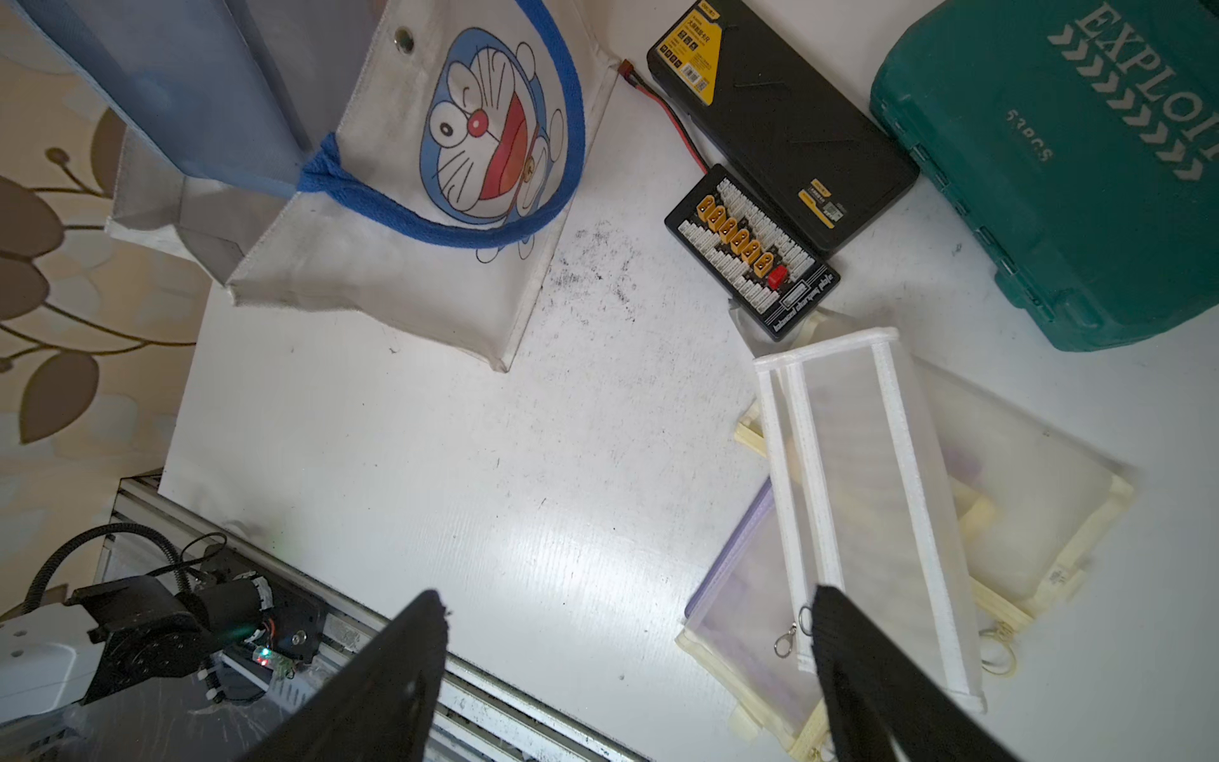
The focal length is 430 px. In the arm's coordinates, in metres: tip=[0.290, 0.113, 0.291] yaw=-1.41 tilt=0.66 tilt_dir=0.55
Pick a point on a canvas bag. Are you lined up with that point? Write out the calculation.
Canvas bag: at (395, 264)
Spot straight below the gripper: (715, 487)
Offset right in the picture ≈ -0.204 m
Offset up in the picture ≈ 0.148 m
Picture right, in the arm's axes = (cos(yaw), sin(yaw)) = (cos(-1.41), sin(-1.41)) = (0.160, -0.987)
Picture up, in the arm's axes = (-sin(yaw), cos(yaw)) = (0.987, 0.160)
Move = offset right × picture right + offset up × picture up = -0.204 × (0.160, -0.987) + 0.148 × (0.987, 0.160) = (0.113, 0.225) m
New position = tip + move = (0.290, 0.113) + (0.113, 0.225) = (0.403, 0.338) m
Length of the move = √(0.113² + 0.225²) = 0.252 m
Lined up (within 0.02 m)? 0.252 ≥ 0.02, so no
